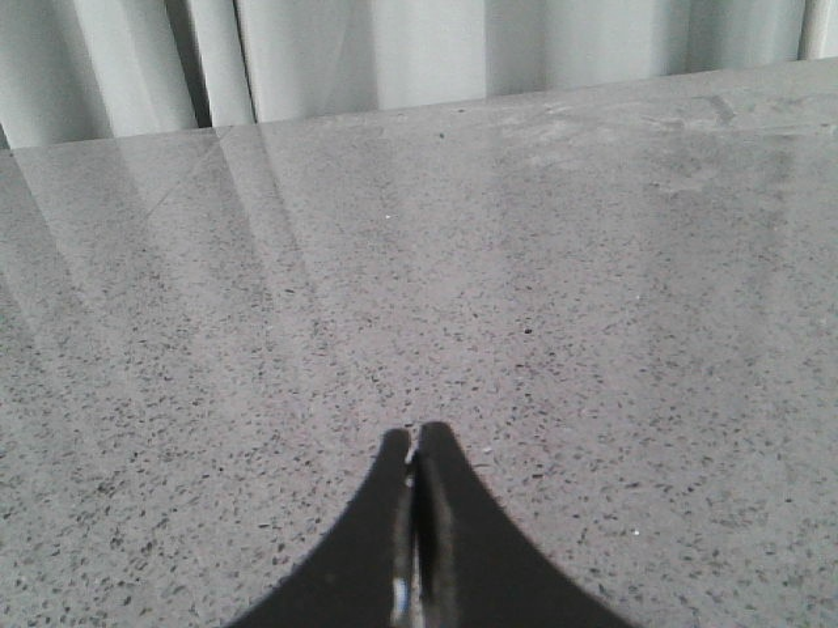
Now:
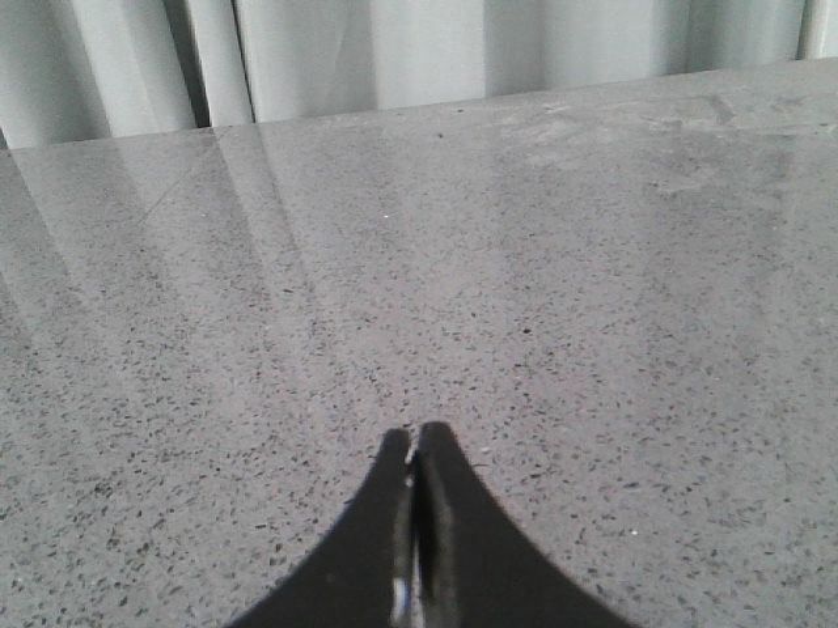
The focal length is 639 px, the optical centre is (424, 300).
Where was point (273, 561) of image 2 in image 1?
[275, 561]
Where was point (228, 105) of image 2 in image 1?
[229, 105]
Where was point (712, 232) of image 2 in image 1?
[714, 232]
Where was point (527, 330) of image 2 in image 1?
[528, 330]
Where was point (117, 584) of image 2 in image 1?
[120, 583]
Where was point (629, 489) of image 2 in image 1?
[630, 490]
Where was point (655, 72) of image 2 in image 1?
[656, 72]
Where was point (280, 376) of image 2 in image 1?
[282, 376]
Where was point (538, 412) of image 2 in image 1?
[540, 413]
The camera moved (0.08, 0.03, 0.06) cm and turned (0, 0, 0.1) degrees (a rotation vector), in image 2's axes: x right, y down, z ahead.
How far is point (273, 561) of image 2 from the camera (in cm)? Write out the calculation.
Same point in image 1: (275, 561)
Lens distortion: small
Corrected for the turn = (275, 561) rotated by (0, 0, -0.1) degrees = (275, 561)
Parallax in x = 275 - 273 = 2 px, too small to triangulate
Depth ≈ 19.3 cm
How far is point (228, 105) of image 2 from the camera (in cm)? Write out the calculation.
Same point in image 1: (229, 105)
Lens distortion: small
Corrected for the turn = (229, 105) rotated by (0, 0, -0.1) degrees = (229, 105)
Parallax in x = 229 - 228 = 1 px, too small to triangulate
Depth ≈ 63.3 cm
